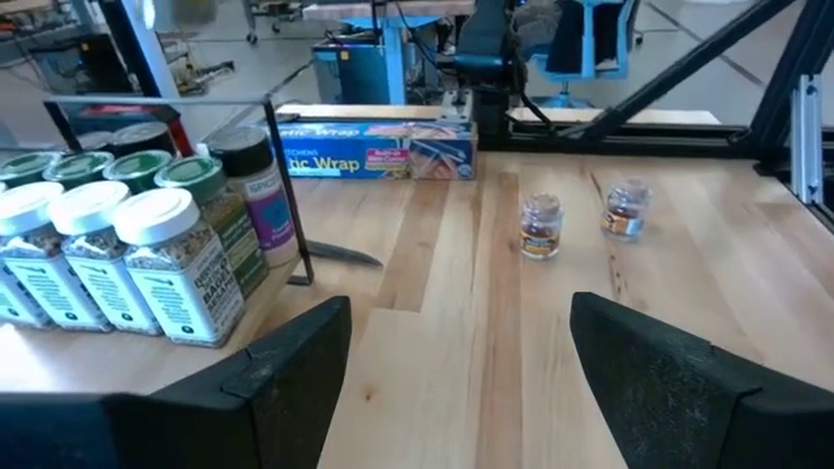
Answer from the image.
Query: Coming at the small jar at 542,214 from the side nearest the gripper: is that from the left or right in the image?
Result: left
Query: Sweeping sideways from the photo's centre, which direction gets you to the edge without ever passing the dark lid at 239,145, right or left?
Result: right
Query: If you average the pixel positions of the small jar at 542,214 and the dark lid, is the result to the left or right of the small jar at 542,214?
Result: left
